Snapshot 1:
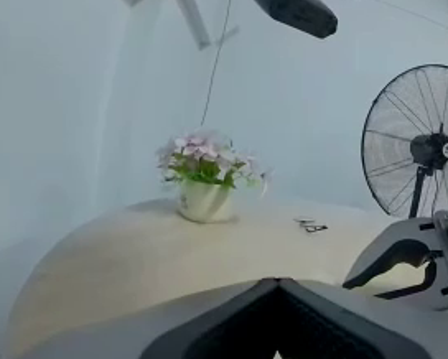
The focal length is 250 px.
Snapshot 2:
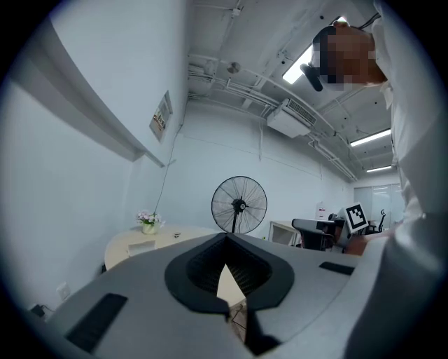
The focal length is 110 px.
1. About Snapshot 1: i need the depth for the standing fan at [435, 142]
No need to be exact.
0.9 m.
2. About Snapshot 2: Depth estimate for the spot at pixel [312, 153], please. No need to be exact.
2.8 m.
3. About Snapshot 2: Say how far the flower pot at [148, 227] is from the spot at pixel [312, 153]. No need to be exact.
4.2 m.
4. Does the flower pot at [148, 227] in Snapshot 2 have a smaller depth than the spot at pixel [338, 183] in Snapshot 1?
Yes.
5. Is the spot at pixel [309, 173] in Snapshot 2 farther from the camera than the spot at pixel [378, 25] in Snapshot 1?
Yes.
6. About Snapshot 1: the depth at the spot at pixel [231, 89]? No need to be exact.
1.5 m.
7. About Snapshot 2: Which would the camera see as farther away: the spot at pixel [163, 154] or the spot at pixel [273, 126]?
The spot at pixel [273, 126].
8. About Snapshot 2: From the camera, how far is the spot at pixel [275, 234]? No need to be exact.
2.0 m.
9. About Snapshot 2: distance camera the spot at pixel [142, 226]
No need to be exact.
0.7 m.
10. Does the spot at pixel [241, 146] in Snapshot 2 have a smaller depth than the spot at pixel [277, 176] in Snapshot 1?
No.
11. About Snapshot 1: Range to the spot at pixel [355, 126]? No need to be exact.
1.4 m.
